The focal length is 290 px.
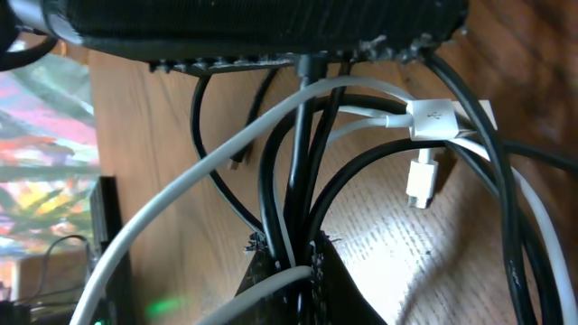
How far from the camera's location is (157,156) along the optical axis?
0.343 meters

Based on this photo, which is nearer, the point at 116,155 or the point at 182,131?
the point at 182,131

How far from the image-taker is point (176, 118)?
12.36 inches

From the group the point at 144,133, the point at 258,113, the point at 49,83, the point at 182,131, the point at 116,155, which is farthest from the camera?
the point at 49,83

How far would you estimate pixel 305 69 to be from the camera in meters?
0.076

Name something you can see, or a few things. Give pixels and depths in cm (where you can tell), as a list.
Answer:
- white cord (180, 184)
- white connector (421, 181): 12.6 cm

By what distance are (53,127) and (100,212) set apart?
1.766 feet

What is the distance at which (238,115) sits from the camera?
236 millimetres

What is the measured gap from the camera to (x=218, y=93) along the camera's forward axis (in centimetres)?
26.0

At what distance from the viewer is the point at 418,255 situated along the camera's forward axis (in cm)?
13.2

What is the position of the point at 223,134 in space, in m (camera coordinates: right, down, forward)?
(-0.053, -0.022, 0.248)

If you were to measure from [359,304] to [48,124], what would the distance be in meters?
0.968

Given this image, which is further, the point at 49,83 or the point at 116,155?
the point at 49,83

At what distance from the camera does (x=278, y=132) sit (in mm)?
91

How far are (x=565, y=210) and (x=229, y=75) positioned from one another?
226mm

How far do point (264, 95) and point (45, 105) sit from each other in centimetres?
77.8

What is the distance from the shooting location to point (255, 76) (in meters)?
0.224

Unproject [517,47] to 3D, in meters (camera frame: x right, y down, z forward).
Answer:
(0.089, -0.044, 0.112)
